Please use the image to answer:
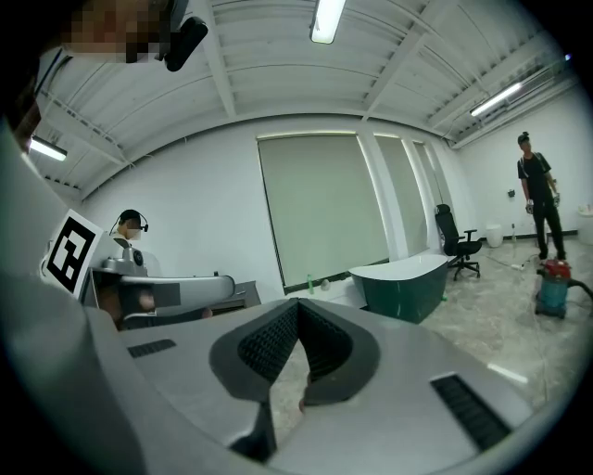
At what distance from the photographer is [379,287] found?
3.388ft

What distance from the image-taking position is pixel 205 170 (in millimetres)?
1449

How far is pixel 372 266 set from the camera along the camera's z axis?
1.59 meters

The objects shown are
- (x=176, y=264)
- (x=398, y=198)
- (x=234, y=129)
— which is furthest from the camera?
(x=398, y=198)

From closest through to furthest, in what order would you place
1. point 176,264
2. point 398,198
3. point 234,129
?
point 176,264, point 234,129, point 398,198

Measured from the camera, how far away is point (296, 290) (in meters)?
1.75

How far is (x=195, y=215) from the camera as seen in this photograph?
140.5cm

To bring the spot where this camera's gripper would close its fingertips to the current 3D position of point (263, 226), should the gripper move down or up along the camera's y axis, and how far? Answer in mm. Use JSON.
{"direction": "up", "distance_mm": 129}

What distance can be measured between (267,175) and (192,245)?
1.26 metres

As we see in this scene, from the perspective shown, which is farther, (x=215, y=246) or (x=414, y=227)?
(x=414, y=227)

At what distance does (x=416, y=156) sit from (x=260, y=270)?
3228 mm

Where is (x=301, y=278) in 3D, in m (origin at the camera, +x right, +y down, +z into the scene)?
(0.042, 0.568, 1.707)

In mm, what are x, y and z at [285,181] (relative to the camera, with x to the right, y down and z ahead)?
(-162, -684, 1755)

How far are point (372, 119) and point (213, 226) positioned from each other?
296.0 cm

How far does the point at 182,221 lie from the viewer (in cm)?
137.8

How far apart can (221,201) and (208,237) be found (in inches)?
17.13

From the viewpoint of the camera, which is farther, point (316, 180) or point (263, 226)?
point (316, 180)

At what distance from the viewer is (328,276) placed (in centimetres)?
174.9

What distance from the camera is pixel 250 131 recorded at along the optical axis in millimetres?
1556

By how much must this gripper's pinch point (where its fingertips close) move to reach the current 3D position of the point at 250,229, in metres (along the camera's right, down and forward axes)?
(-0.515, -0.098, 1.375)

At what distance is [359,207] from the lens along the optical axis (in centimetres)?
185.7

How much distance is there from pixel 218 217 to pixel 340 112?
7.186 feet

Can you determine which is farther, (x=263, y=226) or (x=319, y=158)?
(x=319, y=158)

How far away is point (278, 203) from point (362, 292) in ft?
4.62

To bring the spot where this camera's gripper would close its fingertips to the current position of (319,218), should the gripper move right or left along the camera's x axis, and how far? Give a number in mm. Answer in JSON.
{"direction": "right", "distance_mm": 277}

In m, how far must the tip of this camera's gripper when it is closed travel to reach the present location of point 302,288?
1.79

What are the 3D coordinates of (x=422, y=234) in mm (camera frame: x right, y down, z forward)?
(2213, 10, 1994)
